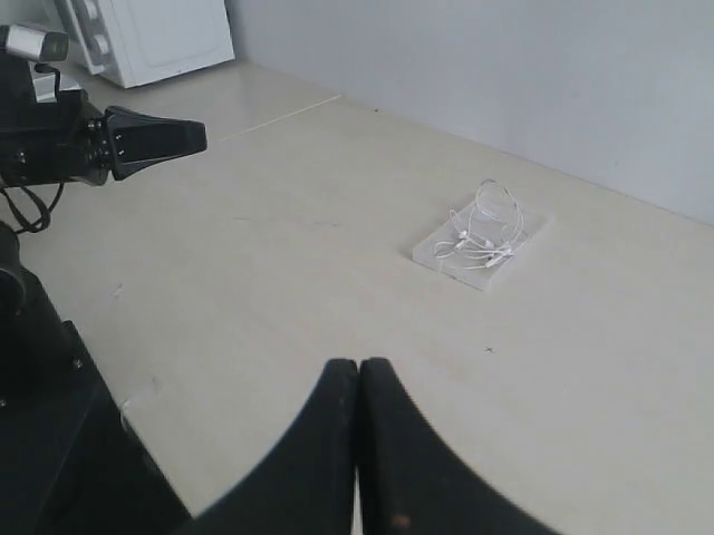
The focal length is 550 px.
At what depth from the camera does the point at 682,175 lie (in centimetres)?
72.6

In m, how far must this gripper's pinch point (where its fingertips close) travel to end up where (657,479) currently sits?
0.44

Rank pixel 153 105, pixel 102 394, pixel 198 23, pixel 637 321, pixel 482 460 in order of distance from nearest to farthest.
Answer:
1. pixel 482 460
2. pixel 102 394
3. pixel 637 321
4. pixel 153 105
5. pixel 198 23

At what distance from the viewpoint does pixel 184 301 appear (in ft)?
2.18

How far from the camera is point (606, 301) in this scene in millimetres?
621

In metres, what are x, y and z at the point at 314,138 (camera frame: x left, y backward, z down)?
(0.077, -1.023, -0.201)

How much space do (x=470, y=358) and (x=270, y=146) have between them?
599 millimetres

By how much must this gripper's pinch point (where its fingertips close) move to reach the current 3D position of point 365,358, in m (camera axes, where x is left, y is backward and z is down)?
(-0.011, -0.453, 0.085)

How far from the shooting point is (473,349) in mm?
574

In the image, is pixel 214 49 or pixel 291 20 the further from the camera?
pixel 214 49

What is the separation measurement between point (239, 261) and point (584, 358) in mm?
428

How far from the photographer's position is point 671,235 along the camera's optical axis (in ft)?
2.33

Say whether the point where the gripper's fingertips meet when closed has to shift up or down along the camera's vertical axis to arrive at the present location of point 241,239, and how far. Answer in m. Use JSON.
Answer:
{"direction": "up", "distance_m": 0.043}

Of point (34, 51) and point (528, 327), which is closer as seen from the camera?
point (34, 51)

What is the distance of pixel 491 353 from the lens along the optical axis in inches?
22.37

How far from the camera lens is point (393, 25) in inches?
40.25

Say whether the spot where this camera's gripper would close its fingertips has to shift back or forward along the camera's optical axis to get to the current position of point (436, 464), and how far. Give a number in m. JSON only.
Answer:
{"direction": "back", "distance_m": 0.043}

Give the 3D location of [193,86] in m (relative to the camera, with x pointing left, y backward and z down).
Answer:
(0.380, -1.298, -0.377)

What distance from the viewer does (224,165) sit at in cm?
95.5

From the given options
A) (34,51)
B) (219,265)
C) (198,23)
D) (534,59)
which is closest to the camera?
(34,51)

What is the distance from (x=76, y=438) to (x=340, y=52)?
932 millimetres

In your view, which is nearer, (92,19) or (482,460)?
(482,460)

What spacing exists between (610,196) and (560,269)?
7.85 inches

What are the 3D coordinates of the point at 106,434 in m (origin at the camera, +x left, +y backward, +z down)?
(0.232, -0.517, 0.175)

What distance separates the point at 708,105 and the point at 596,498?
49.1 cm

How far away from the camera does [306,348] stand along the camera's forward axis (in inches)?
23.26

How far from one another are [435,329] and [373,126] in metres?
0.56
